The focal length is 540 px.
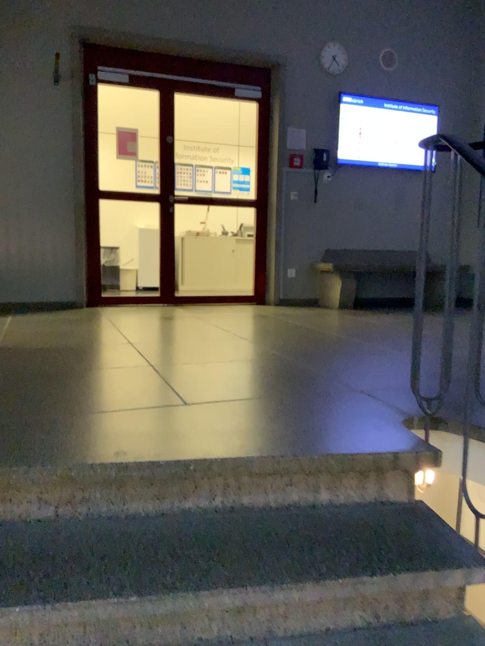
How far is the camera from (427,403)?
1.68 meters

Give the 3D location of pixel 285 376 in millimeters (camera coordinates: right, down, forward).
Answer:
(199, 272, 2445)

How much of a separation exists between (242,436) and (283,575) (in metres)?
0.47

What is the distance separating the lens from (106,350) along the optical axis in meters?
2.98

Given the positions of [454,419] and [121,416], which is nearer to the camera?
[454,419]

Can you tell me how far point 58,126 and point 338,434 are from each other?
4133mm

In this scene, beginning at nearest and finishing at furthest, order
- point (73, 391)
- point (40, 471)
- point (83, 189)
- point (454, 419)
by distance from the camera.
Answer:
point (40, 471), point (454, 419), point (73, 391), point (83, 189)

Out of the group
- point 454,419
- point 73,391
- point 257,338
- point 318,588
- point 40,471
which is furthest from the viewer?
point 257,338

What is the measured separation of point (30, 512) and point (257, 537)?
23.6 inches

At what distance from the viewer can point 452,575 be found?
128 cm

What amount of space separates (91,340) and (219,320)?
138cm

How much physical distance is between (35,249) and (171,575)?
413 centimetres

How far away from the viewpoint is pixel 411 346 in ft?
6.36

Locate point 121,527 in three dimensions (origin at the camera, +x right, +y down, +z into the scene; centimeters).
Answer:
(-31, 55, 141)

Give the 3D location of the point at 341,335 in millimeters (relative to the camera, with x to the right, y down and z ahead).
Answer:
(670, 133, 3641)

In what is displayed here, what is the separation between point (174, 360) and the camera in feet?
8.97

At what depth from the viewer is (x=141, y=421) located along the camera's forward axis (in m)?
1.75

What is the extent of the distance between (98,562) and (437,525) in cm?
89

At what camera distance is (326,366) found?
8.78ft

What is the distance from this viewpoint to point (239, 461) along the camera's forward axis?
1.48 meters

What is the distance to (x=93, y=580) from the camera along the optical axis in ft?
3.91

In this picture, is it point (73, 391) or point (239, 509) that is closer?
point (239, 509)

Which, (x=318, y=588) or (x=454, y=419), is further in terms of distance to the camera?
(x=454, y=419)
